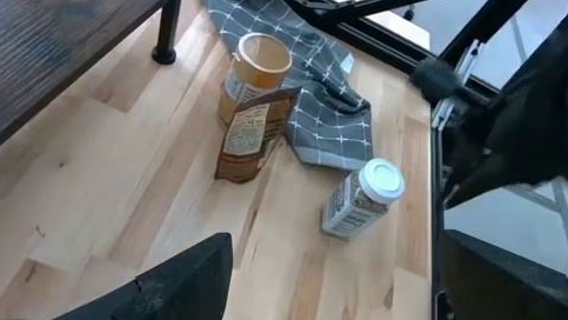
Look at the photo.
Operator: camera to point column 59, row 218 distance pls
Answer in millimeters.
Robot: The camera sees point column 59, row 218 at a depth of 350 millimeters.
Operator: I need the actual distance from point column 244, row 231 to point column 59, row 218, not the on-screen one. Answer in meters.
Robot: Taking depth into account, point column 244, row 231 and point column 59, row 218 are 0.174 meters apart.
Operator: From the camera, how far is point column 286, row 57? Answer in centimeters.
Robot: Seen from the camera, point column 286, row 57 lies at a depth of 42.0 centimeters.
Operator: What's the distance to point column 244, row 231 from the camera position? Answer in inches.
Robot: In camera coordinates, point column 244, row 231 has a depth of 16.1 inches.
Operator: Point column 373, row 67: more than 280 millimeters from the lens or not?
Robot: Yes.
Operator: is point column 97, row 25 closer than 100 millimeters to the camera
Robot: No.
